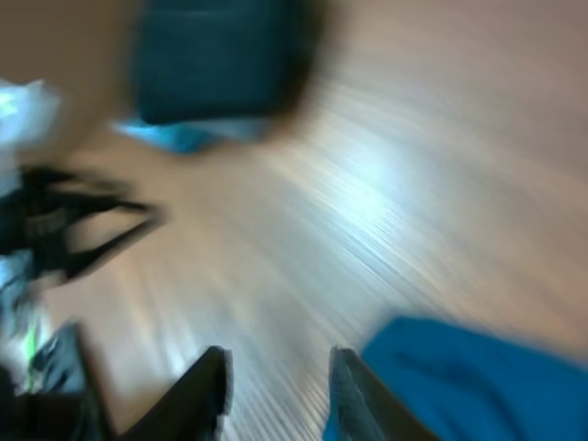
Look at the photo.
Between point column 406, row 93 and point column 201, row 169, the lens is nearest to point column 406, row 93.
From the look of it, point column 464, row 32 is 44.5 centimetres from the camera.
From where the picture was taken, point column 179, row 179 is about 58.8 centimetres away.
With point column 517, row 308 set to zero depth, point column 390, row 83 sits at 15.6 centimetres.
From the lens, point column 571, row 331 is about 28.9 centimetres away.
